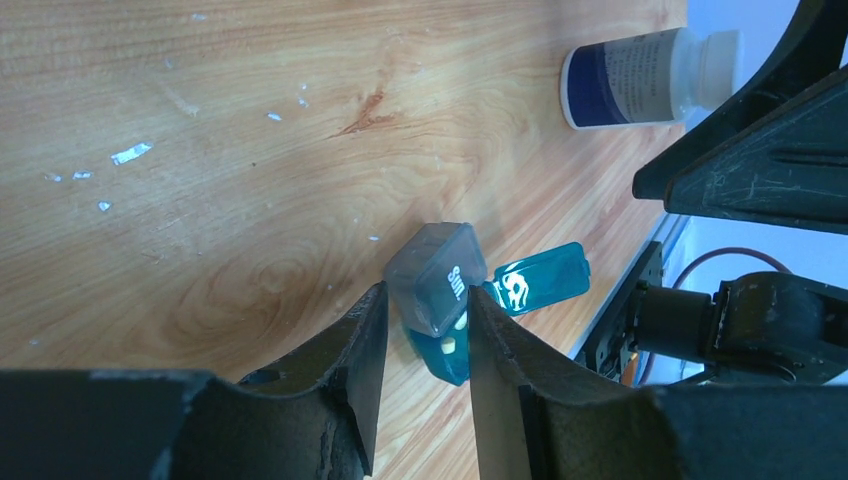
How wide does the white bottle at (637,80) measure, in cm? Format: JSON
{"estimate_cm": 4.8}

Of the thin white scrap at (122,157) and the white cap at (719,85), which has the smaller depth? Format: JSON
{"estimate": "thin white scrap"}

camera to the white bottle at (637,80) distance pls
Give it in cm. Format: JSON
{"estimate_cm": 23.2}

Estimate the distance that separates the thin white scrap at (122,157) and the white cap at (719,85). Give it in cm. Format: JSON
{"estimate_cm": 25.4}

